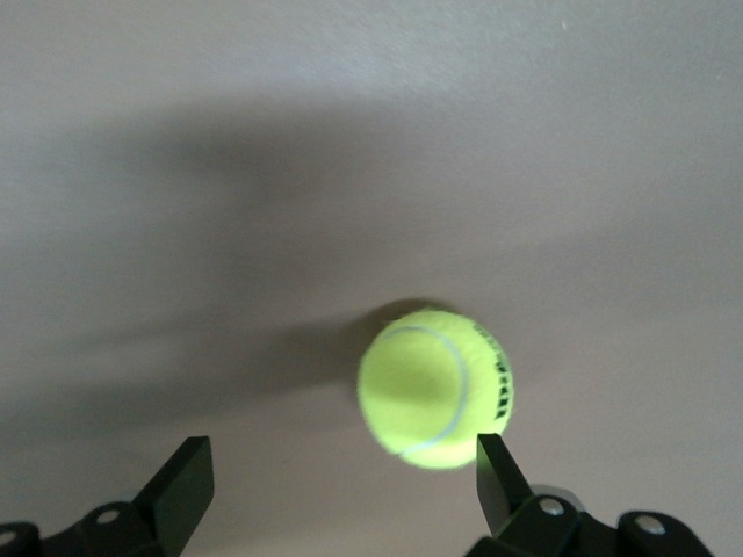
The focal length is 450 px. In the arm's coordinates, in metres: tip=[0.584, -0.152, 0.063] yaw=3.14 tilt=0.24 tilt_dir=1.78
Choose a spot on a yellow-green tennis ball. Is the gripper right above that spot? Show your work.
Yellow-green tennis ball: pixel (434, 374)
Going straight down, the gripper lands at: (344, 356)
Offset right in the picture ≈ 0.036 m
Offset up in the picture ≈ 0.016 m, ignoring height (the point only appears below the landing spot because of the viewpoint)
Picture right, in the arm's axes = (cos(yaw), sin(yaw)) = (cos(3.14), sin(3.14)) = (-1.000, 0.002)
Picture up, in the arm's axes = (-sin(yaw), cos(yaw)) = (-0.002, -1.000)
Move = offset right × picture right + offset up × picture up = 0.036 × (-1.000, 0.002) + 0.016 × (-0.002, -1.000) = (-0.036, -0.016) m
Target = tip + move = (0.584, -0.152) + (-0.036, -0.016) = (0.548, -0.168) m
Distance to move = √((-0.036)² + (-0.016)²) = 0.039 m
Lined up (within 0.02 m)? 0.039 ≥ 0.02, so no
